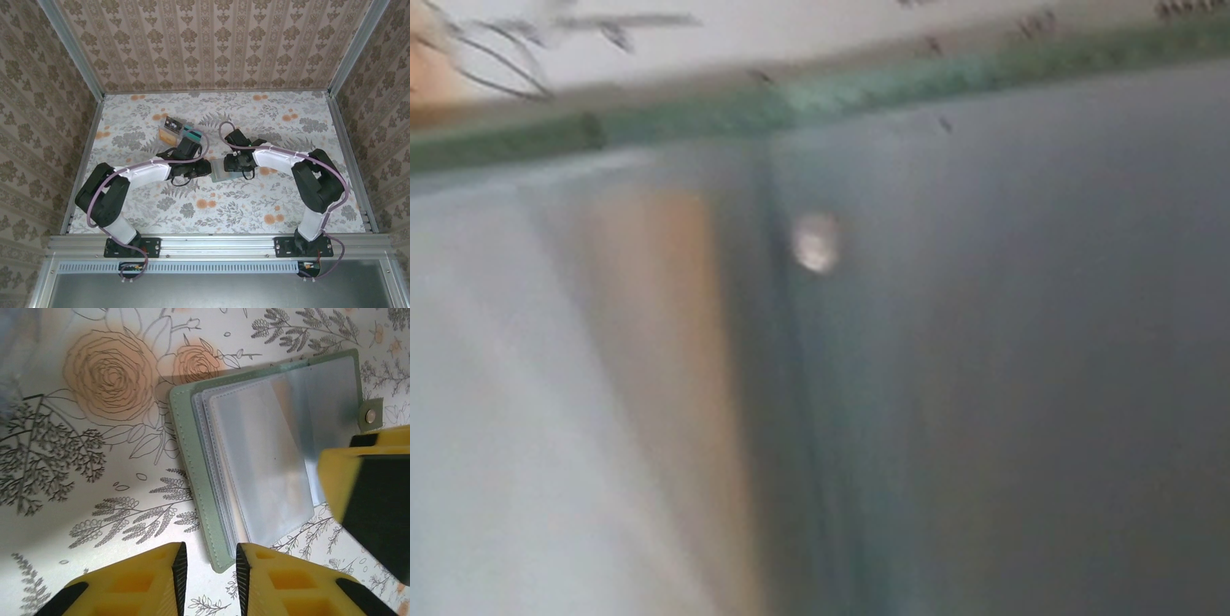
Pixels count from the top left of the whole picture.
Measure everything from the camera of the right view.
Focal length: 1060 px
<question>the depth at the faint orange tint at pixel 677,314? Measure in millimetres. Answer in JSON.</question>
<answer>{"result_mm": 114}</answer>
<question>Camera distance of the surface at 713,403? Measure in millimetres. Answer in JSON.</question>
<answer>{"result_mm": 114}</answer>
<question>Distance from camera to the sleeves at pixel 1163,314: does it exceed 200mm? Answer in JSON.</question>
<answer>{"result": false}</answer>
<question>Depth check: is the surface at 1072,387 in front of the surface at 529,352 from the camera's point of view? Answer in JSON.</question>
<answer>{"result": true}</answer>
